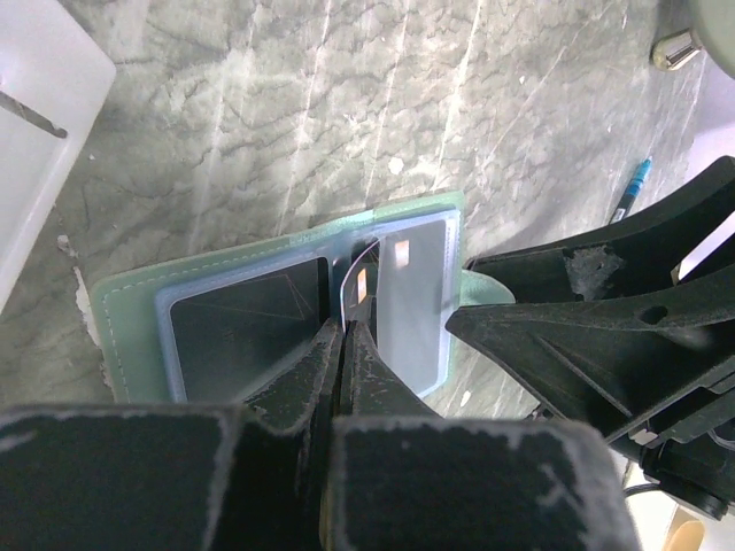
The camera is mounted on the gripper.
Prompt: Say the depth of the spot at x=559, y=183. (Unit: cm) Return JSON.
Response: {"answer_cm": 28.5}

Prompt: What's the length of the vector from the spot at x=307, y=148 to the spot at x=548, y=48 in cm? Return JSON.
Response: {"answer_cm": 16.3}

Prompt: In this photo, does the spot at x=198, y=302 lie less than 30 centimetres from the point the shot was taken from? Return JSON.
Response: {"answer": true}

Prompt: Is the spot at x=275, y=288 nearer to the camera than the spot at x=51, y=349, or the other way round? Return JSON.
Response: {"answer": "spot at x=51, y=349"}

